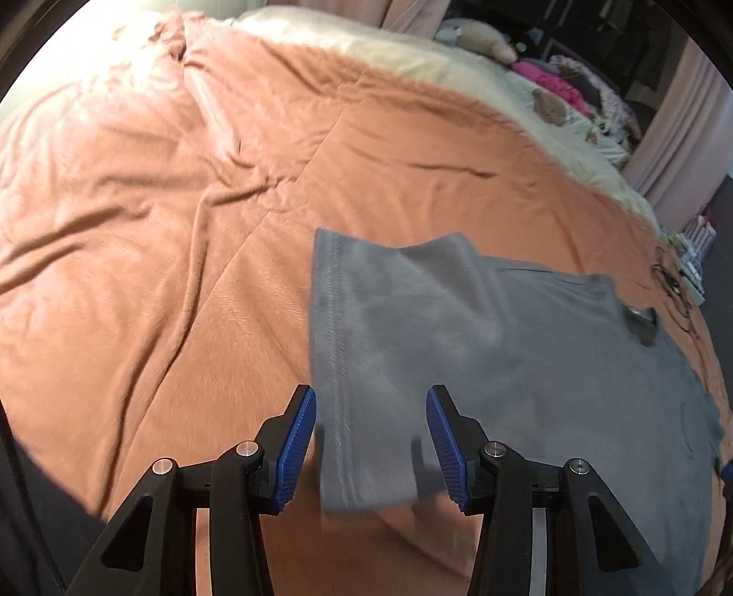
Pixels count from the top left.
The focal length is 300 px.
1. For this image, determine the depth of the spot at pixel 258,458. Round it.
The spot at pixel 258,458 sits 3 inches from the camera.
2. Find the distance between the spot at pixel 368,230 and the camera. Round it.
Measured from the camera, the spot at pixel 368,230 is 11 inches away.
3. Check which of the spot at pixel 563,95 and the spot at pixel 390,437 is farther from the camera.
Ranking the spot at pixel 563,95 and the spot at pixel 390,437 by depth, the farther comes out as the spot at pixel 563,95.
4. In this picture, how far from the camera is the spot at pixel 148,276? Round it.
From the look of it, the spot at pixel 148,276 is 7 inches from the camera.
